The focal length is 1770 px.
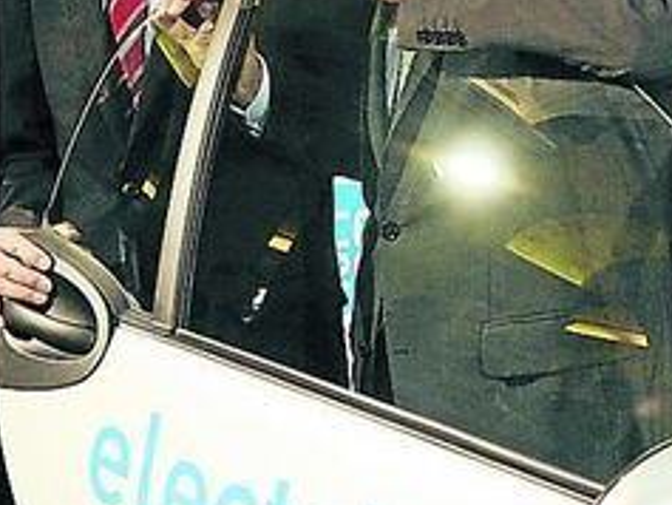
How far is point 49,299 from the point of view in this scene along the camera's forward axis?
78.9 inches

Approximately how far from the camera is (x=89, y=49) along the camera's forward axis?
92.9 inches

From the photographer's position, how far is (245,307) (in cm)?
177

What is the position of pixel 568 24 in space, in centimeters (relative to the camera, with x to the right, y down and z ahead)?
(21, -21, 161)

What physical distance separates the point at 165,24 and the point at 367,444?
73 cm

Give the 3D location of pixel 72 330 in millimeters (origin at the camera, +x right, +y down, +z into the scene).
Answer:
(-293, 87, 1963)

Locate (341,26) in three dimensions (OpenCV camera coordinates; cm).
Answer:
(1, -23, 183)

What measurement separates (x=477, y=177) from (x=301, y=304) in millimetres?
264

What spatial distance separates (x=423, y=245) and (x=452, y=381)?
136 mm

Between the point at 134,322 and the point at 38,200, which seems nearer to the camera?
the point at 134,322

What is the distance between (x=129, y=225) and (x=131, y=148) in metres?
0.09

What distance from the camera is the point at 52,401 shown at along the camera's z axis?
1981 mm

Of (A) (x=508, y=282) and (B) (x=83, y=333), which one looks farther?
(B) (x=83, y=333)

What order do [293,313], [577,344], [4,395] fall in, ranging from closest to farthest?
[577,344] < [293,313] < [4,395]

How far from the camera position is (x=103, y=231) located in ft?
6.57

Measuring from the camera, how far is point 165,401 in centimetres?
179

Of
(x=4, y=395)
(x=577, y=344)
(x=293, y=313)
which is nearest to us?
(x=577, y=344)

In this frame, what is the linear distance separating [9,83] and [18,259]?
0.48m

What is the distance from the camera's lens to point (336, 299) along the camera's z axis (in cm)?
166

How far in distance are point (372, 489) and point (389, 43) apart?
47 centimetres

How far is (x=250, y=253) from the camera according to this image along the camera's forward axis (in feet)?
5.90

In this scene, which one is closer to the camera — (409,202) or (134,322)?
(409,202)

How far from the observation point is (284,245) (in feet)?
5.83
